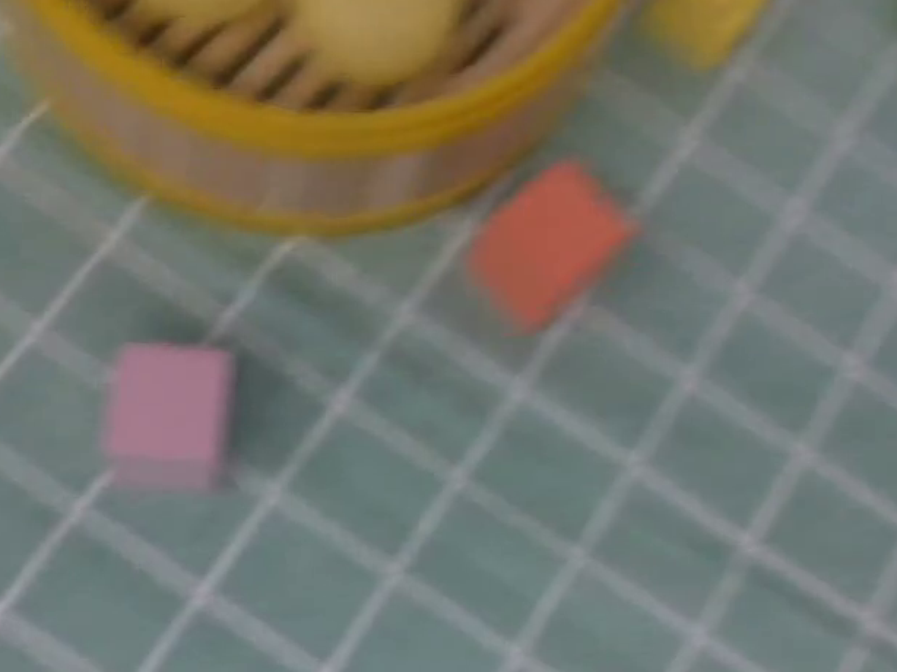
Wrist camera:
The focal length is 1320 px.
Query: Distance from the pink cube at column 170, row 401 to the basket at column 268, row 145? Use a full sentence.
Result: Measured in 3D, the distance from the basket at column 268, row 145 to the pink cube at column 170, row 401 is 0.084 m.
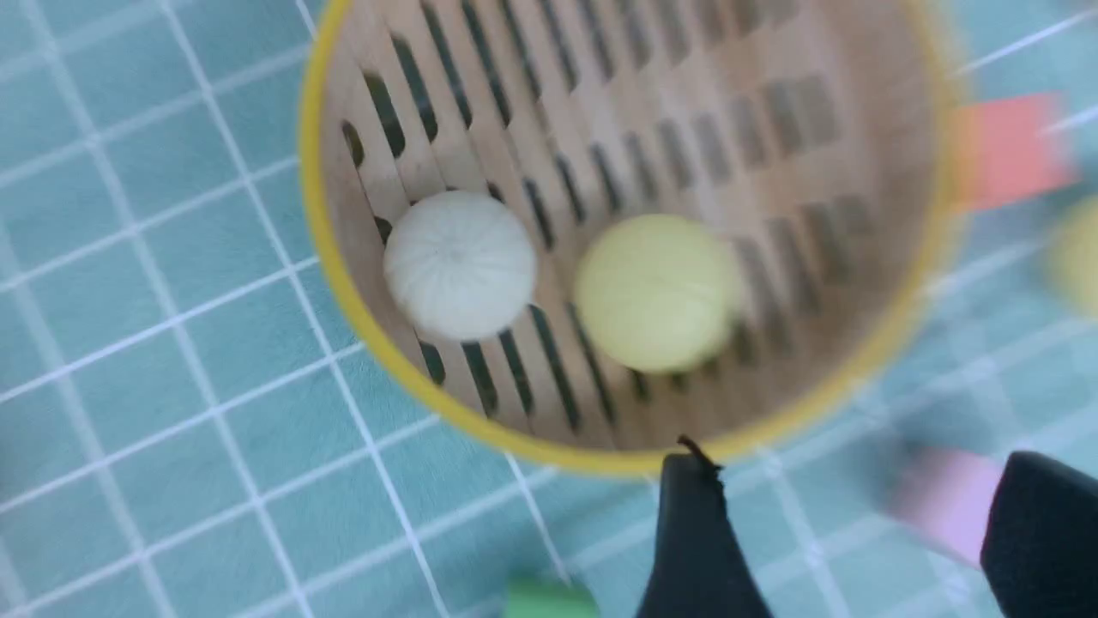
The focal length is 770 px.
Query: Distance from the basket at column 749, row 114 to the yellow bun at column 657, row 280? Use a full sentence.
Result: Measured in 3D, the distance from the yellow bun at column 657, row 280 to the basket at column 749, row 114 is 0.093 m.
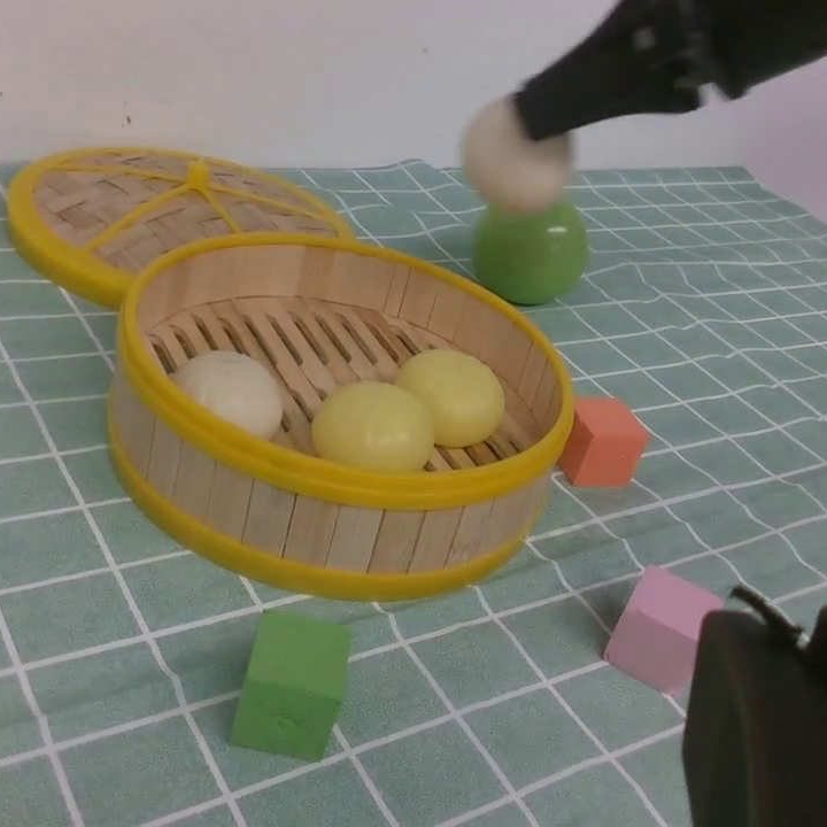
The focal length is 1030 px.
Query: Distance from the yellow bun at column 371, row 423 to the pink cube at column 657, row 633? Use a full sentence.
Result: Measured in 3D, the distance from the pink cube at column 657, row 633 to the yellow bun at column 371, row 423 is 0.148 m.
